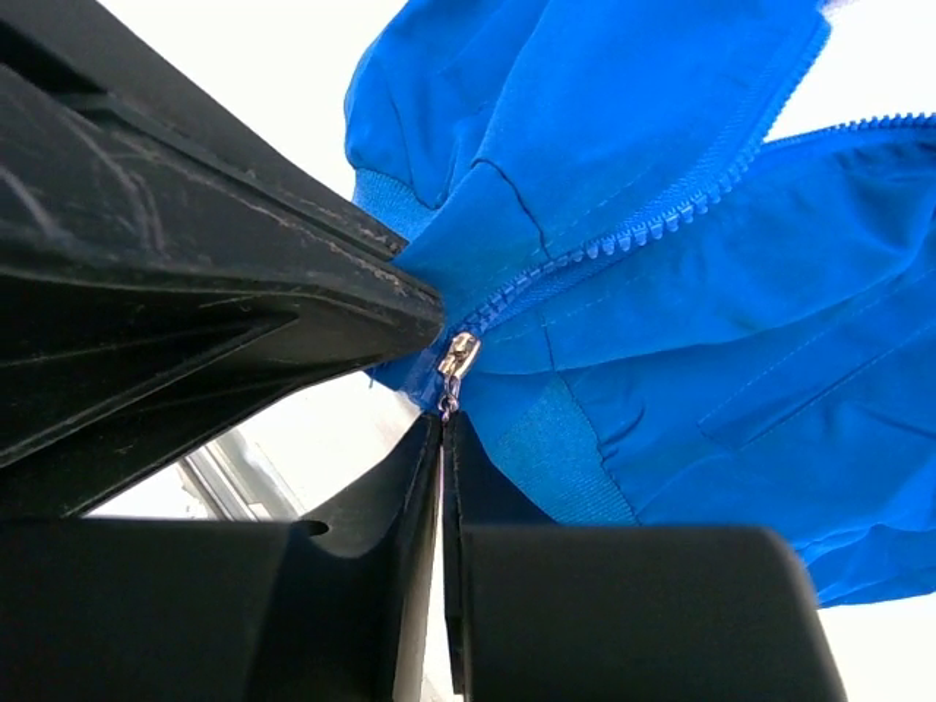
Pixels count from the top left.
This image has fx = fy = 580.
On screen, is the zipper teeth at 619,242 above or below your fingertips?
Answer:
Above
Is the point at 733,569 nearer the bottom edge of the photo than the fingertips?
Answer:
Yes
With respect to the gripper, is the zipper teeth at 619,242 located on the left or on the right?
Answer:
Right
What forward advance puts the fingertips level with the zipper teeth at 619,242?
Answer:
Approx. 0.010 m
